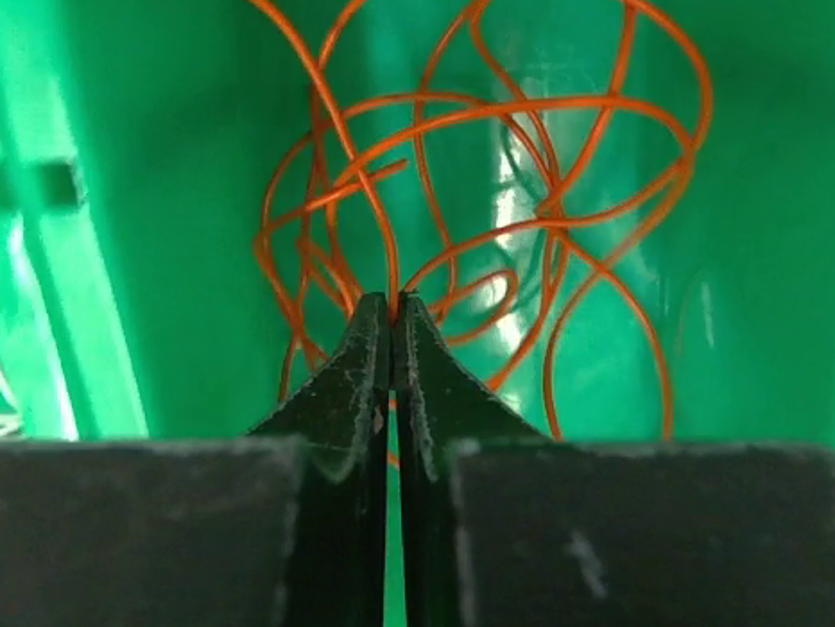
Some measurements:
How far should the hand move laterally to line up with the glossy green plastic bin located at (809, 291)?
right by 2.6 in
